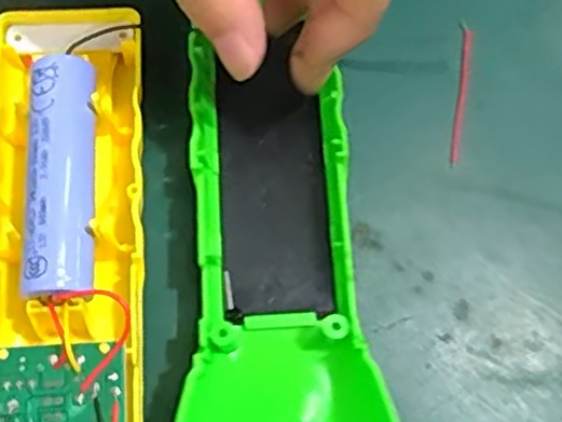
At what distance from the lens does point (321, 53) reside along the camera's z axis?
0.603ft

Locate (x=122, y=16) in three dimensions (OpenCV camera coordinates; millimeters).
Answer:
(-47, -57, 213)

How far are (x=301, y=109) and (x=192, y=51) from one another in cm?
3.6

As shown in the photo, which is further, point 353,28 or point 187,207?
point 187,207

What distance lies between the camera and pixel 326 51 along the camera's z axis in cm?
18.2

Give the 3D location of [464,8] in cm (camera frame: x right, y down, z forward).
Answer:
(5.9, -6.6, 24.4)

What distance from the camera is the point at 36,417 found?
0.167 m

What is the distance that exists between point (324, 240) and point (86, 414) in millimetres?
78

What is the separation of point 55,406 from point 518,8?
18.9 cm

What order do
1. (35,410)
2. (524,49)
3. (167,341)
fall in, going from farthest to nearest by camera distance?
(524,49) → (167,341) → (35,410)

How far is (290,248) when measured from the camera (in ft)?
0.669

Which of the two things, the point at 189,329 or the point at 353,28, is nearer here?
the point at 353,28

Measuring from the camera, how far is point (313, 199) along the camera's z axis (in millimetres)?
208

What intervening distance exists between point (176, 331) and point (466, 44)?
5.06 inches

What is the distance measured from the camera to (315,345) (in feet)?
0.638

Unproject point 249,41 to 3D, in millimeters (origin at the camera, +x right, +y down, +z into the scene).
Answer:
(-8, -40, 175)

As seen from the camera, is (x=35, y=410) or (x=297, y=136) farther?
(x=297, y=136)

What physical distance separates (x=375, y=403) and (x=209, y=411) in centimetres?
4.0

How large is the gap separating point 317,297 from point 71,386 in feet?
0.221

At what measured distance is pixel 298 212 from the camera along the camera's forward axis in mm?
207

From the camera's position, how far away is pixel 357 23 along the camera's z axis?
0.562 ft

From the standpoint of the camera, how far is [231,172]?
0.696 feet

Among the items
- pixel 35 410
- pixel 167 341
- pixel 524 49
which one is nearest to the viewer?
pixel 35 410
